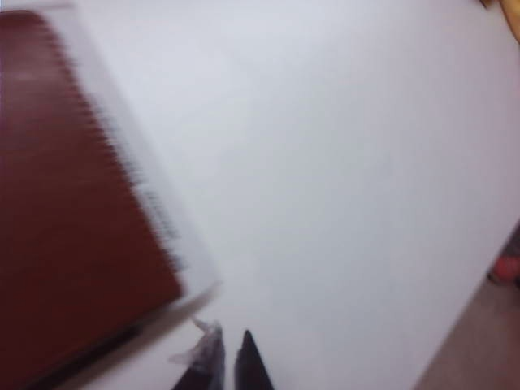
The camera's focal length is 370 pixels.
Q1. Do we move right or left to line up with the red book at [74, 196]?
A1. Left.

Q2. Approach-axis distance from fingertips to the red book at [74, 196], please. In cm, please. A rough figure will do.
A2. 7 centimetres.

